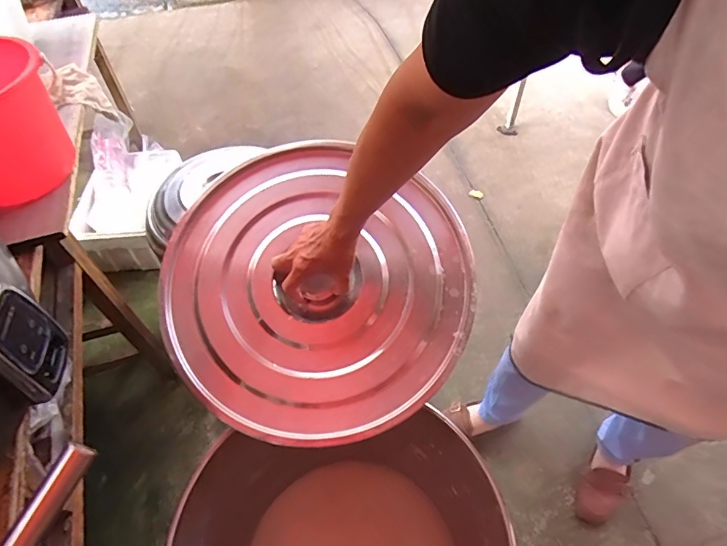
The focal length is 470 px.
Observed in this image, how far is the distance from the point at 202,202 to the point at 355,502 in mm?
847

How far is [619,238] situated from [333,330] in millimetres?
393

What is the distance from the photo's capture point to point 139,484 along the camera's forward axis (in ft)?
3.801

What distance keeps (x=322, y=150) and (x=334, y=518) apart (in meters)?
0.904

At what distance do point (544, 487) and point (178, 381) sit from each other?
0.968 metres

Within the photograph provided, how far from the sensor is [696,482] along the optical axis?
1128mm

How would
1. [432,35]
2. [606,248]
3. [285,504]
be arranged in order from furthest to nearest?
[285,504] > [606,248] > [432,35]

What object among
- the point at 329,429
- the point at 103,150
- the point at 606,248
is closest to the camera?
the point at 606,248

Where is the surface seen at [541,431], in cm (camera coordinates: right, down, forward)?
(43.2, 38.6, 115.0)

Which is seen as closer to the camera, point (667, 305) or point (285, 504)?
point (667, 305)

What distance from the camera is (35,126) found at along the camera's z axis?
0.742m

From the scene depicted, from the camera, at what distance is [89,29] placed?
3.610 feet

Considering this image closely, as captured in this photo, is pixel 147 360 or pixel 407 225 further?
pixel 147 360

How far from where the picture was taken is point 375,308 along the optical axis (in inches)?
27.85

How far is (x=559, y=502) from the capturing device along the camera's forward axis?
1.085 meters

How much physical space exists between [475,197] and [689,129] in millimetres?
1519

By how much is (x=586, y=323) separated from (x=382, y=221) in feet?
1.127

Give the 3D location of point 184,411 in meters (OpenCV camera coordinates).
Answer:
(-0.475, 0.366, 1.255)

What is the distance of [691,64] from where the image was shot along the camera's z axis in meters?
0.225

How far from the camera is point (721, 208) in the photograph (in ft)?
0.836

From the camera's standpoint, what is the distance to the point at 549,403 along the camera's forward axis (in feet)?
3.830

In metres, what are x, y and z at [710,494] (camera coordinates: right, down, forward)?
(0.818, 0.522, 1.116)

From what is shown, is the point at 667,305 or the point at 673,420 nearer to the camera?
the point at 667,305
